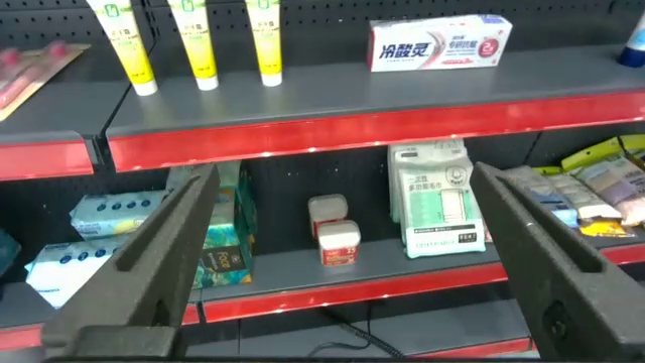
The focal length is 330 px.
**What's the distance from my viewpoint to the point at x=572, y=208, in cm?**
77.0 centimeters

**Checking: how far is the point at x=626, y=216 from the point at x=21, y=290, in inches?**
57.7 inches

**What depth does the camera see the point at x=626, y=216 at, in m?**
0.762 meters

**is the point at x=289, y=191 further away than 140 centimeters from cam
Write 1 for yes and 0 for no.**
0

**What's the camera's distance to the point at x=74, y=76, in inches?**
18.6 inches

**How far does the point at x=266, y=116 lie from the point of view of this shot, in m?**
0.369 meters

